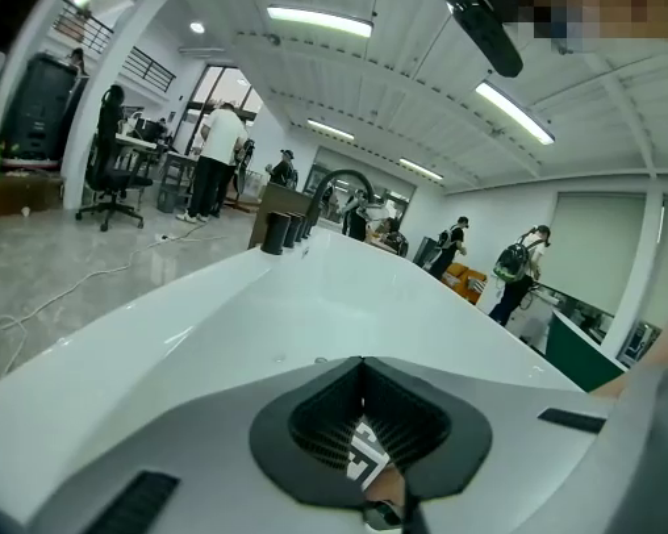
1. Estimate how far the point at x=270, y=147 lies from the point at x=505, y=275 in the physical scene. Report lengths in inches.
239.5 in.
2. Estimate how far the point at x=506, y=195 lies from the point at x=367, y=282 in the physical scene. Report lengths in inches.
162.4 in.
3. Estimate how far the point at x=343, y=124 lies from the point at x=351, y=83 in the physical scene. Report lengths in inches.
57.2 in.
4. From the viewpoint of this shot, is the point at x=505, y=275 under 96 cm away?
No.
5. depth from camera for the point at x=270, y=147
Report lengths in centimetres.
507.7 cm.
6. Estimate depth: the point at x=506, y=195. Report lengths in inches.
122.5 in.
